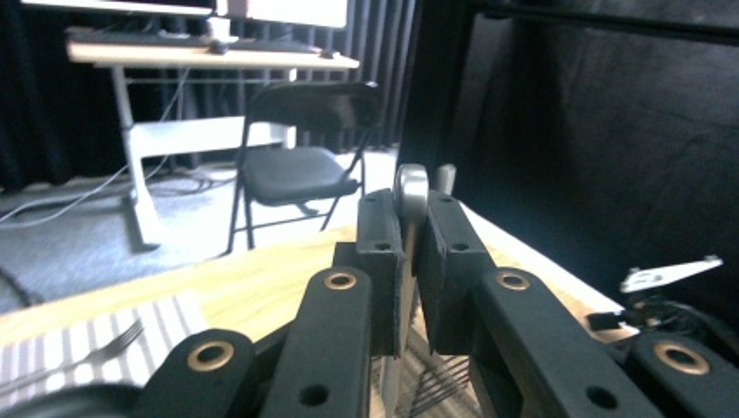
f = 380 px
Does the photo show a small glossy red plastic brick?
No.
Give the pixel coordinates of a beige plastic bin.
Not visible.
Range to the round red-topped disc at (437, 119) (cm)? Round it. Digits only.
No round red-topped disc visible.
